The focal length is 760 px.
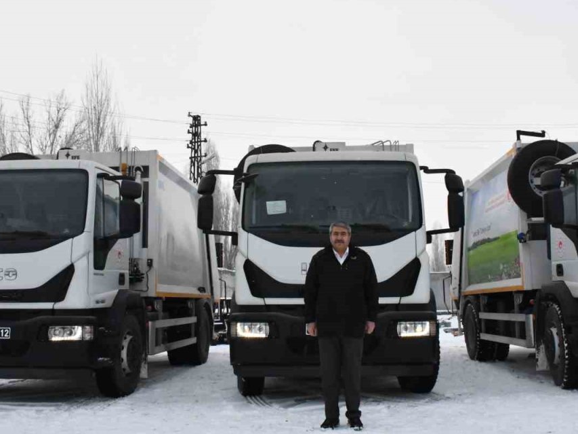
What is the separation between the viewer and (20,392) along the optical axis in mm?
9846

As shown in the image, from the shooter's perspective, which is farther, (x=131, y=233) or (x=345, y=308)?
(x=131, y=233)

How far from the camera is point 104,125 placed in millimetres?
33216

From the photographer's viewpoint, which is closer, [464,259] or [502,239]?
[502,239]

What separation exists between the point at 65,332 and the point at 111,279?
1036 mm

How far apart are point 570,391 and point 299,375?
328cm

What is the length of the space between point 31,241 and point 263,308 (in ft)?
8.48

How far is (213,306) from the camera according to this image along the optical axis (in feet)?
49.2

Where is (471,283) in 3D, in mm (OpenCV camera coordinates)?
(3257, 1181, 13514)

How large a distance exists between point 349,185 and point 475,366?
5.38 m

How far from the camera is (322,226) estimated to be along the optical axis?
26.8 ft

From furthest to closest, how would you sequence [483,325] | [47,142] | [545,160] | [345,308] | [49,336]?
[47,142] > [483,325] > [545,160] > [49,336] > [345,308]

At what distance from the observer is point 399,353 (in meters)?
7.89

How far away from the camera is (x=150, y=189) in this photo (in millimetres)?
10757

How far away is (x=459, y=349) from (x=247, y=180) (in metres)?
9.88

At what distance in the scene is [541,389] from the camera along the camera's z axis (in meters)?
9.13

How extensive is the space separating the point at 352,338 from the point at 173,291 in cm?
498

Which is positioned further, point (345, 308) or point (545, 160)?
point (545, 160)

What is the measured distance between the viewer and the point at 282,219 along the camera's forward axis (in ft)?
27.2

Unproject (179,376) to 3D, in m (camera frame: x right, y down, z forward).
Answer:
(-1.67, 2.43, 11.75)

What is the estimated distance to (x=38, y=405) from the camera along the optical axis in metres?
8.62

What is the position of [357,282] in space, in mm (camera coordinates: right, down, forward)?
(617, 589, 6856)

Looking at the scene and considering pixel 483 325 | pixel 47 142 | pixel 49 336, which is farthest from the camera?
pixel 47 142
